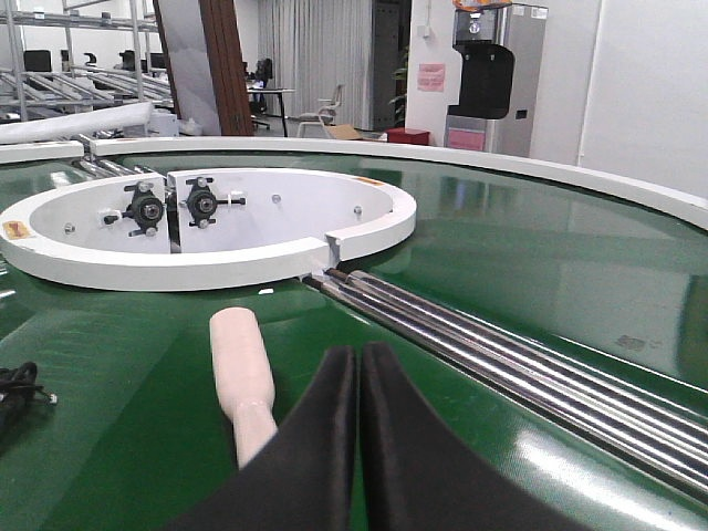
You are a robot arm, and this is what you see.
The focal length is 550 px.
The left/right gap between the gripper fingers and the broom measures 0.073 metres to the left.
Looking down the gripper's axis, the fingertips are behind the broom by 0.216 metres.
